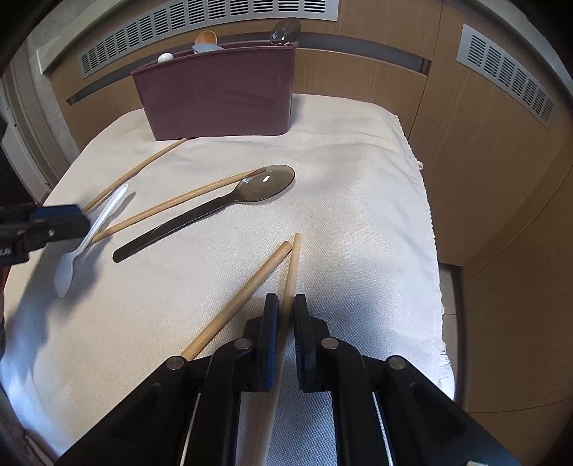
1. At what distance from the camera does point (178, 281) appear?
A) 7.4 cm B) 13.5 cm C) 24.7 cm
B
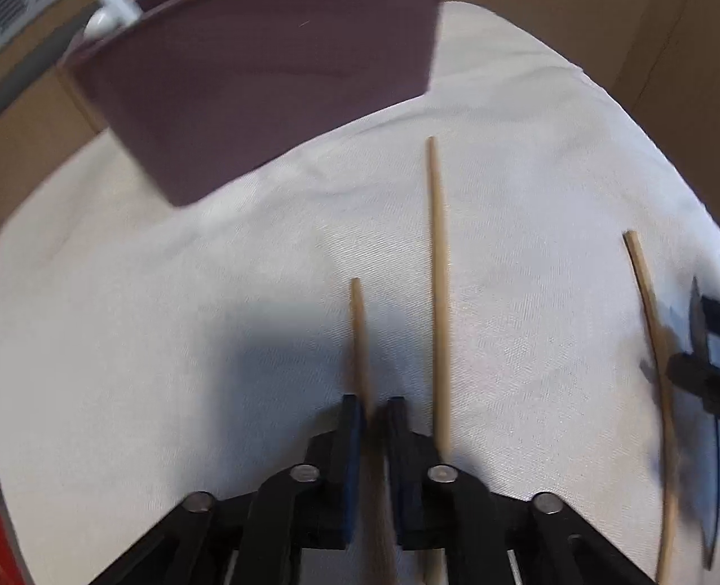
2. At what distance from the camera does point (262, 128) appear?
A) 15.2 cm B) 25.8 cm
A
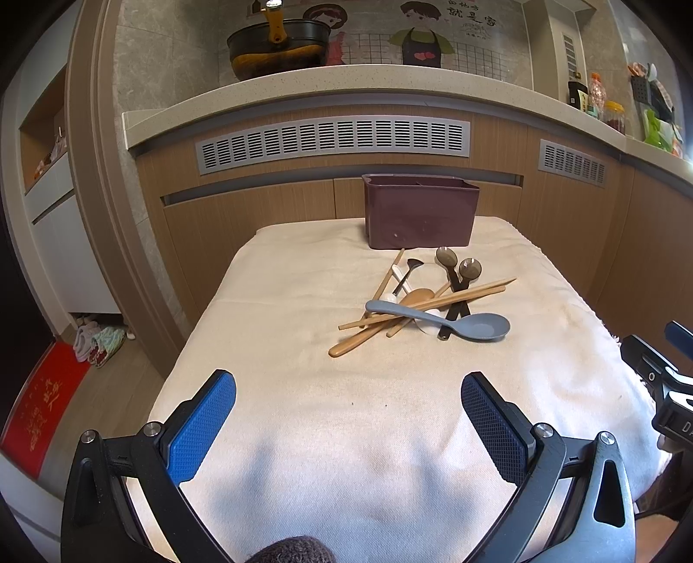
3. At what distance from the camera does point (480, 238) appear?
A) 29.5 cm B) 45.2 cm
B
